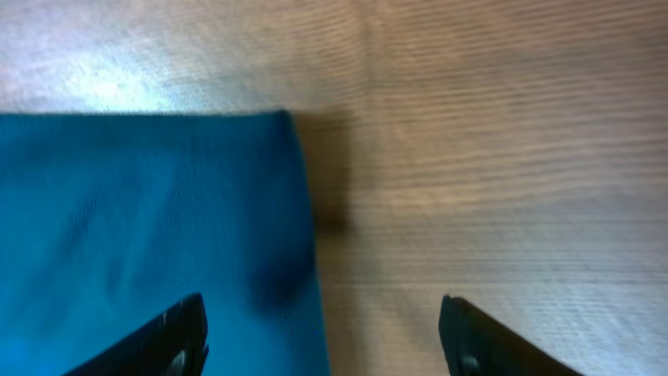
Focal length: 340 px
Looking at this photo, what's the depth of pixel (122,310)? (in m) Pixel (122,310) sits about 0.164 meters away.
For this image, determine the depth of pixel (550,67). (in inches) It's 4.4 inches away.
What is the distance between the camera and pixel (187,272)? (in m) I'd say 0.149 meters.
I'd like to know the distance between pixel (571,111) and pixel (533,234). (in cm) It comes to 4.4 centimeters.
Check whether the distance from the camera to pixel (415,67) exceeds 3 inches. yes
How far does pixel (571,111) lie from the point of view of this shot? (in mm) That's 112 millimeters.
